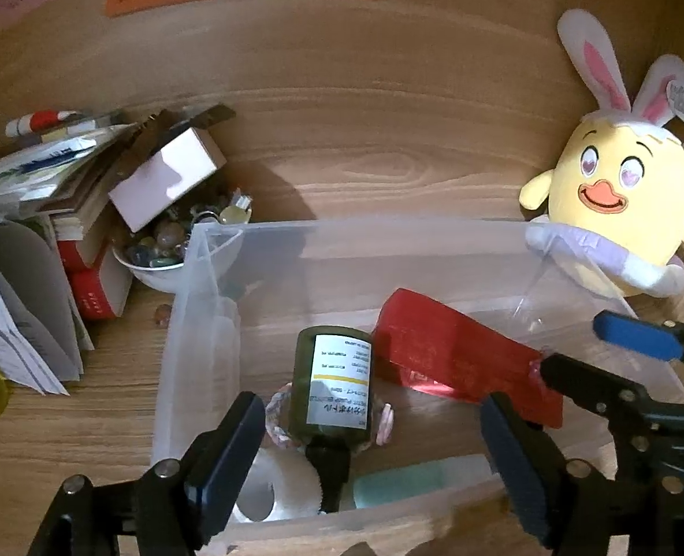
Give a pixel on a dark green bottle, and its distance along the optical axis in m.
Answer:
(334, 388), 0.151 m

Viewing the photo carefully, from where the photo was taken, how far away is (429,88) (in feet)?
0.862

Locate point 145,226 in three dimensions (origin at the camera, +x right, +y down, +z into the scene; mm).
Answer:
(-134, -36, 213)

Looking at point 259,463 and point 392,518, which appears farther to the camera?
point 259,463

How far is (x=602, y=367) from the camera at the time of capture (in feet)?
0.602

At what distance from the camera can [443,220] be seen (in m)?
0.216

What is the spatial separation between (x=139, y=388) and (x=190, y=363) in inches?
3.59

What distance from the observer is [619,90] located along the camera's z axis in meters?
0.221

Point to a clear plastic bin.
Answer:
(351, 232)

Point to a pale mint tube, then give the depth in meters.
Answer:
(420, 481), 0.149 meters

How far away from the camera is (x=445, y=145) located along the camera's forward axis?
0.301 m

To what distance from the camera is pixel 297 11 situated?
8.04 inches

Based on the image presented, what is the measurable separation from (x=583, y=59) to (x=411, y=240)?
0.252 m

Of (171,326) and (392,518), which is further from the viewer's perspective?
(171,326)

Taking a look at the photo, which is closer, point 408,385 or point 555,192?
point 408,385

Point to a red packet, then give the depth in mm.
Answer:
(467, 359), 192 mm

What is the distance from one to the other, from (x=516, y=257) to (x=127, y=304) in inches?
12.01

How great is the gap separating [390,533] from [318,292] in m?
0.154

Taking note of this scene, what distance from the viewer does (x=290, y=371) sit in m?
0.212

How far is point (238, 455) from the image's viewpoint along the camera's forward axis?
85 millimetres

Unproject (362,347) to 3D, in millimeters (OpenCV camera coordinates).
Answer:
(9, 32, 163)

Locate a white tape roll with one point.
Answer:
(273, 489)
